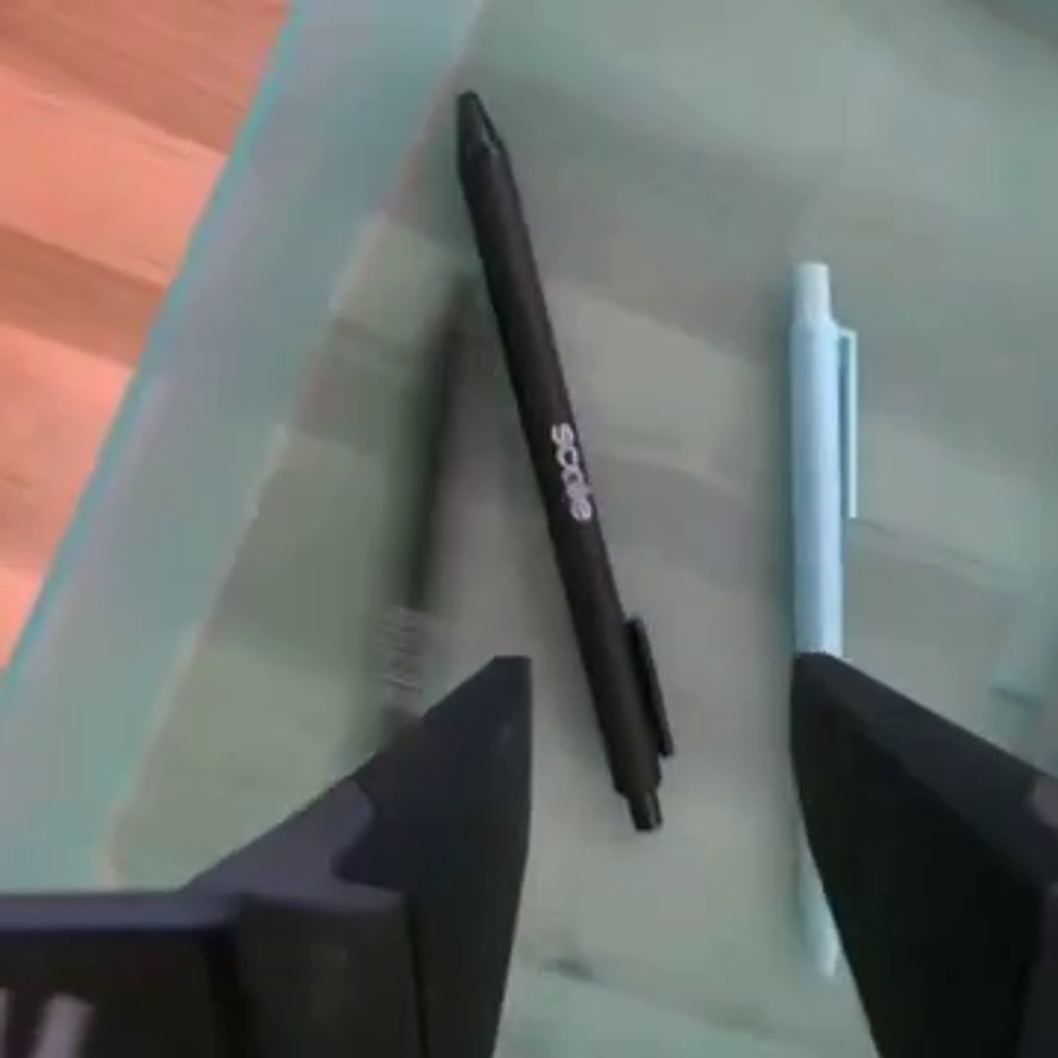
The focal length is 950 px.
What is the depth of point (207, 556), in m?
0.186
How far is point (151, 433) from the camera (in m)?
0.183
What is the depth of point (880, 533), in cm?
19.8
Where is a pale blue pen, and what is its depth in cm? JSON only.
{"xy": [818, 504], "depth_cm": 19.0}
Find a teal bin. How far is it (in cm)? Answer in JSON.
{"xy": [260, 383], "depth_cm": 18.4}
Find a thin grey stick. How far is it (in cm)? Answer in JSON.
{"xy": [418, 574], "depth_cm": 19.0}
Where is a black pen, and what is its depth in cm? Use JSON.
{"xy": [565, 468], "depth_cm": 18.3}
